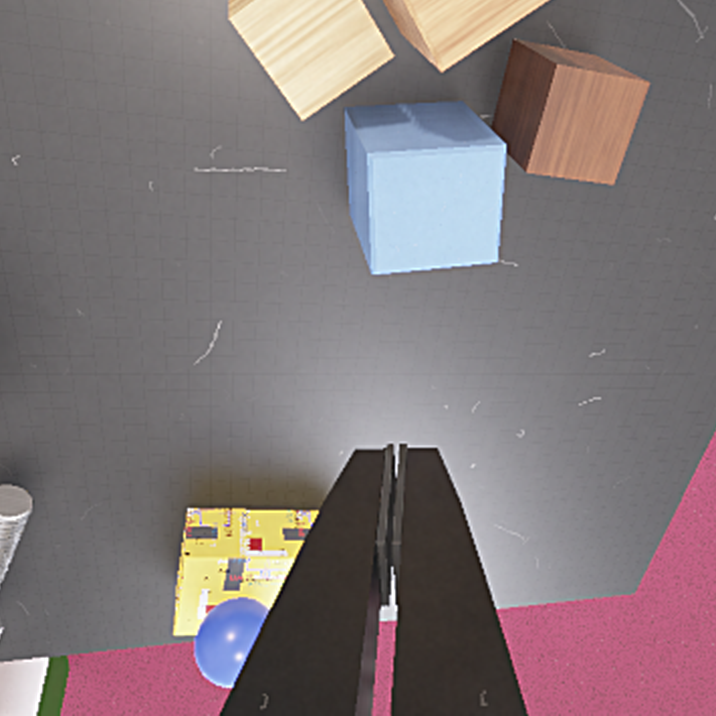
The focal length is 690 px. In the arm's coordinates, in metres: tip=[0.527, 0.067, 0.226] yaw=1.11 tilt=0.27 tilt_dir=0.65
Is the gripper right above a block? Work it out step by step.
Block: at (424, 184)
Where the gripper would land: (322, 208)
Gap right in the image ≈ 0.030 m
Gap up in the image ≈ 0.028 m
Image right, in the arm's axes = (cos(yaw), sin(yaw)) = (cos(1.11), sin(1.11)) = (0.445, 0.896)
Image up, in the arm's axes = (-sin(yaw), cos(yaw)) = (-0.896, 0.445)
Move = gap right * image right + gap up * image up = 0.030 * (0.445, 0.896) + 0.028 * (-0.896, 0.445) = (-0.012, 0.039) m
Target = tip + move = (0.527, 0.067) + (-0.012, 0.039) = (0.515, 0.106) m
Length of the move = sqrt((-0.012)^2 + 0.039^2) = 0.041 m
Lined up (within 0.02 m)? 0.041 >= 0.02, so no
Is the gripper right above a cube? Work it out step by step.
Cube: at (309, 41)
Where the gripper would land: (322, 208)
Gap right in the image ≈ 0.000 m
Gap up in the image ≈ 0.068 m
Image right, in the arm's axes = (cos(yaw), sin(yaw)) = (cos(1.11), sin(1.11)) = (0.445, 0.896)
Image up, in the arm's axes = (-sin(yaw), cos(yaw)) = (-0.896, 0.445)
Move = gap right * image right + gap up * image up = 0.000 * (0.445, 0.896) + 0.068 * (-0.896, 0.445) = (-0.061, 0.030) m
Target = tip + move = (0.527, 0.067) + (-0.061, 0.030) = (0.466, 0.097) m
Length of the move = sqrt((-0.061)^2 + 0.030^2) = 0.068 m
Lined up (within 0.02 m)? 0.068 >= 0.02, so no
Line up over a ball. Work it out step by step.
Ball: at (228, 638)
Where the gripper would land: (322, 208)
Gap right in the image ≈ -0.068 m
Gap up in the image ≈ -0.172 m
Image right, in the arm's axes = (cos(yaw), sin(yaw)) = (cos(1.11), sin(1.11)) = (0.445, 0.896)
Image up, in the arm's axes = (-sin(yaw), cos(yaw)) = (-0.896, 0.445)
Move = gap right * image right + gap up * image up = -0.068 * (0.445, 0.896) + (-0.172) * (-0.896, 0.445) = (0.124, -0.137) m
Target = tip + move = (0.527, 0.067) + (0.124, -0.137) = (0.651, -0.070) m
Length of the move = sqrt(0.124^2 + (-0.137)^2) = 0.185 m
Lined up already (within 0.02 m)? 0.185 >= 0.02, so no
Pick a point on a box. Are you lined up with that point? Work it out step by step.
Box: at (234, 559)
Where the gripper would land: (322, 208)
Gap right in the image ≈ -0.061 m
Gap up in the image ≈ -0.155 m
Image right, in the arm's axes = (cos(yaw), sin(yaw)) = (cos(1.11), sin(1.11)) = (0.445, 0.896)
Image up, in the arm's axes = (-sin(yaw), cos(yaw)) = (-0.896, 0.445)
Move = gap right * image right + gap up * image up = -0.061 * (0.445, 0.896) + (-0.155) * (-0.896, 0.445) = (0.112, -0.124) m
Target = tip + move = (0.527, 0.067) + (0.112, -0.124) = (0.639, -0.057) m
Length of the move = sqrt(0.112^2 + (-0.124)^2) = 0.167 m
Lined up (within 0.02 m)? 0.167 >= 0.02, so no
